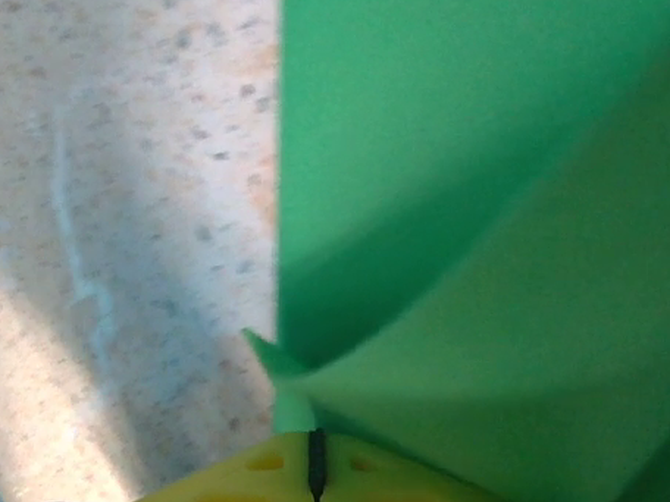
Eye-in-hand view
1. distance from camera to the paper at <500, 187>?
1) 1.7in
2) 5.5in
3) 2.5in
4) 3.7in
3)
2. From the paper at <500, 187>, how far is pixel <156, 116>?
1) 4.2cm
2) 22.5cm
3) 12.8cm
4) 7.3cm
4)
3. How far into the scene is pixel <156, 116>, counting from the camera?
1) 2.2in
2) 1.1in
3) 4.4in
3)
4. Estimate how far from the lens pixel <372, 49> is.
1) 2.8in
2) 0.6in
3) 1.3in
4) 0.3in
1)
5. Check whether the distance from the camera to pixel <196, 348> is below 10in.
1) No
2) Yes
2)
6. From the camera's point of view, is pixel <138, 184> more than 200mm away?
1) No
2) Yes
1)
